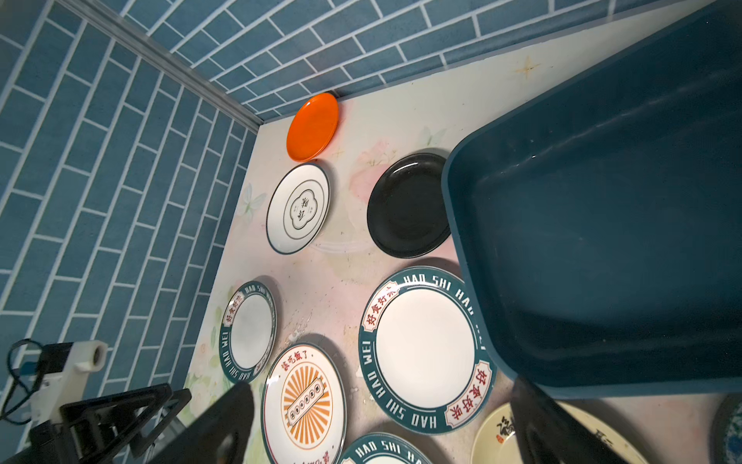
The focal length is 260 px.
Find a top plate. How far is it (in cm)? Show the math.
Pixel: (300, 202)
Endpoints: (280, 253), (315, 164)
Size in pixels = sqrt((315 - 280)^2 + (253 - 164)^2) = 96 px
True size: about 18.2 cm
Depth = focal length * true size / size in pixels = 260 * 18.2 / 96 = 49.3 cm
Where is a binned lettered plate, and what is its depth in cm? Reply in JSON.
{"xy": [426, 363], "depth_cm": 32.6}
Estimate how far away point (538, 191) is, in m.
0.299
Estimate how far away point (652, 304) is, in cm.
22.8
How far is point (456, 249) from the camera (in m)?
0.267
